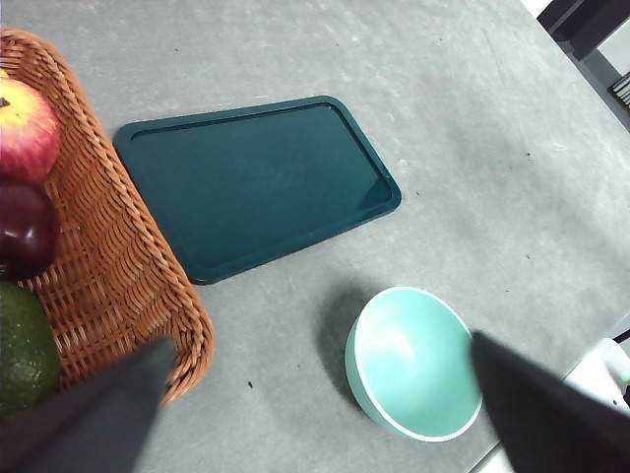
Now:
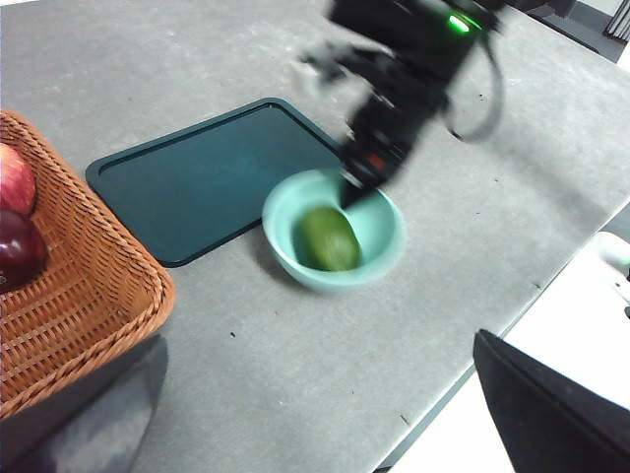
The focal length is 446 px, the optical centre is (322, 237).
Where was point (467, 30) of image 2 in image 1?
moved
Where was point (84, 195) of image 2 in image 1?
[124, 187]
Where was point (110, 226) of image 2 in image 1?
[152, 239]
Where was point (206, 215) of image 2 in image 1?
[242, 227]
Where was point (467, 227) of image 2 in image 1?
[495, 305]
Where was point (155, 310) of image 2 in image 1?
[191, 367]
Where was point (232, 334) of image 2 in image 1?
[250, 384]
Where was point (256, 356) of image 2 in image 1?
[271, 416]
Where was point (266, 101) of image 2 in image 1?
[324, 100]
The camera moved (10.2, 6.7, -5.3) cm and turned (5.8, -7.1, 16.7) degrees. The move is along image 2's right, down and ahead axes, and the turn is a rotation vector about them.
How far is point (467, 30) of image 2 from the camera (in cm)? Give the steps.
In image 1: it moved, so can't triangulate
Depth ≈ 33.4 cm
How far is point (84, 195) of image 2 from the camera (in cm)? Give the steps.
In image 1: (124, 187)
Lens distortion: small
Corrected for the turn = (124, 187) rotated by (-5.8, 7.1, -16.7) degrees = (187, 281)
Shift in x = 187 − 84 = 103 px
Pixels from centre = 187 − 322 = -135 px
Depth = (focal length × move right − pixels from centre × move ahead) / shift = (446 × 10.2 − (-135) × (-5.3)) / 103 = (4549.2 − 715.5) / 103 = 3833.7 / 103 = 37.2 cm
